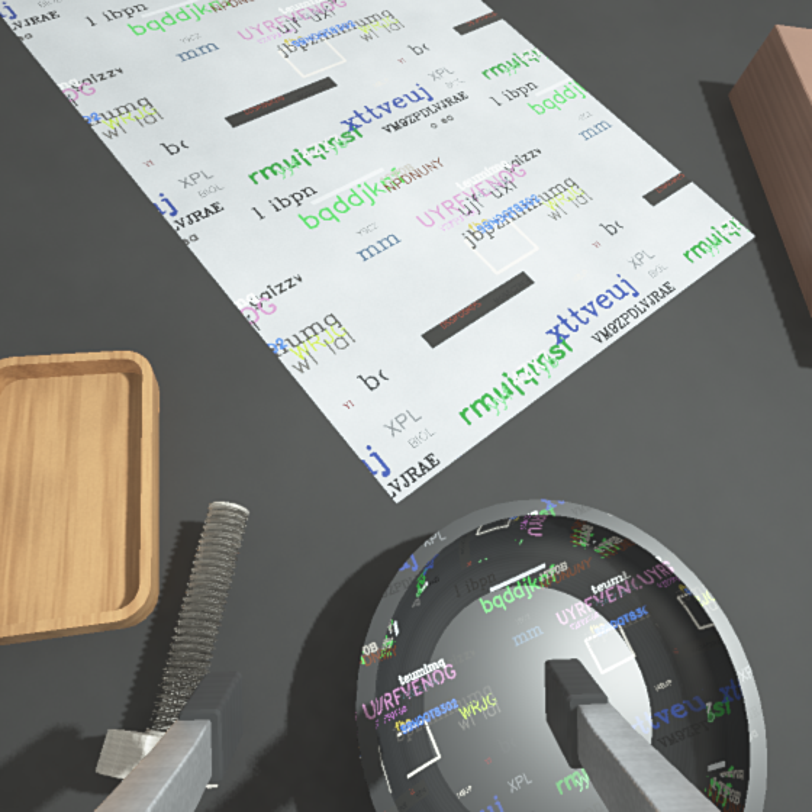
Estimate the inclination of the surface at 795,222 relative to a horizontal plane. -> 90 degrees.
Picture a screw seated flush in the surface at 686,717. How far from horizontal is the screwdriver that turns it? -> 52 degrees.
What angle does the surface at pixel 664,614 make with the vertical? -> 39 degrees.
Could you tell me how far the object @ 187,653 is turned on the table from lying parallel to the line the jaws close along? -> 81 degrees.
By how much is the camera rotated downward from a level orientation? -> 62 degrees.
